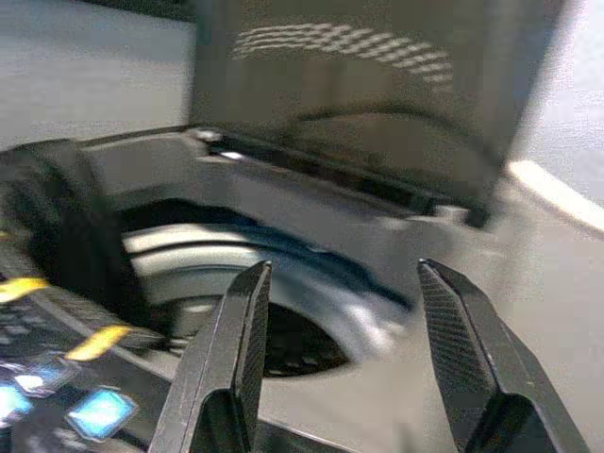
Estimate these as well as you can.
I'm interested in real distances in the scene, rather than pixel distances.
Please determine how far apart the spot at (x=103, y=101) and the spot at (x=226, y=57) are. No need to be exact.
Just about 27 cm.
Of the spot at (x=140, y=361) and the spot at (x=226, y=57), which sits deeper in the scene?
The spot at (x=226, y=57) lies farther out.
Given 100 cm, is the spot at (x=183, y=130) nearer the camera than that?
yes
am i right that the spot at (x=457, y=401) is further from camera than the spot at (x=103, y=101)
no
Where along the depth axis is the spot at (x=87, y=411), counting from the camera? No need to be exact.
Maybe 15 cm.
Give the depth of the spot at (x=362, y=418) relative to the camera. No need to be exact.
Looks like 15 cm.
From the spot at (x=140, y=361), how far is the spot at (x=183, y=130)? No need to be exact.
My estimate is 40 cm.
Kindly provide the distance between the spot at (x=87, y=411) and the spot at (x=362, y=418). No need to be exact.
Around 11 cm, point to point.
